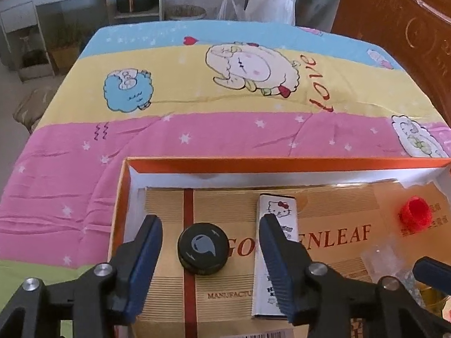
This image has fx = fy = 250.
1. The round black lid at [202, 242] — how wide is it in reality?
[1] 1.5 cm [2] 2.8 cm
[2]
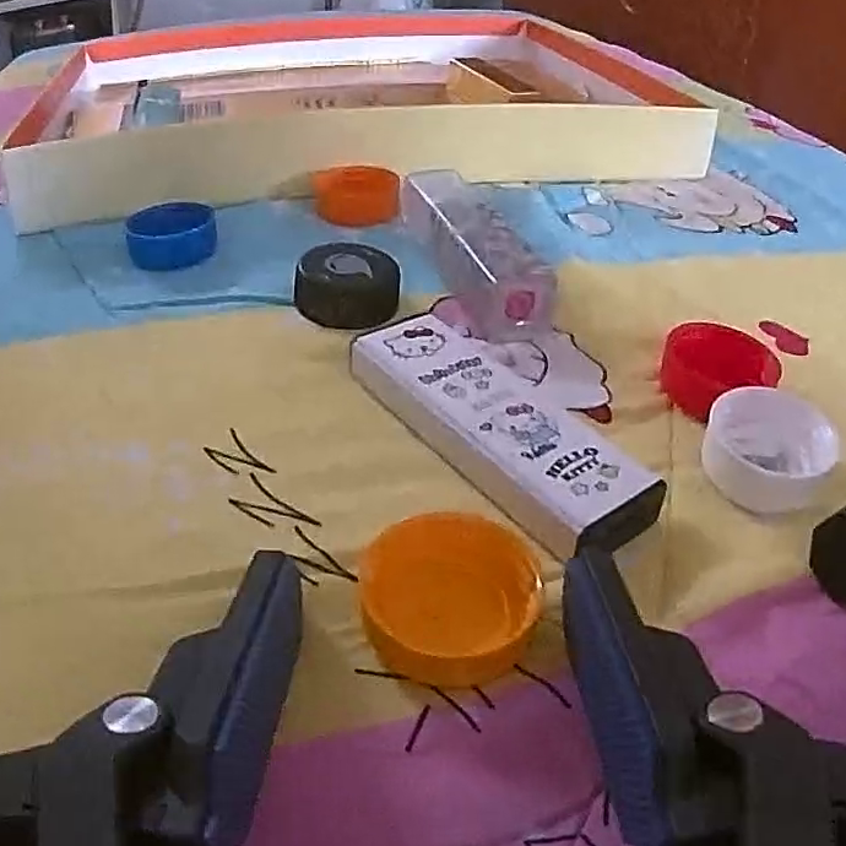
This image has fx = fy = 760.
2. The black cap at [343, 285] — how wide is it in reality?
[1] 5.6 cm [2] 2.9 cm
[2]
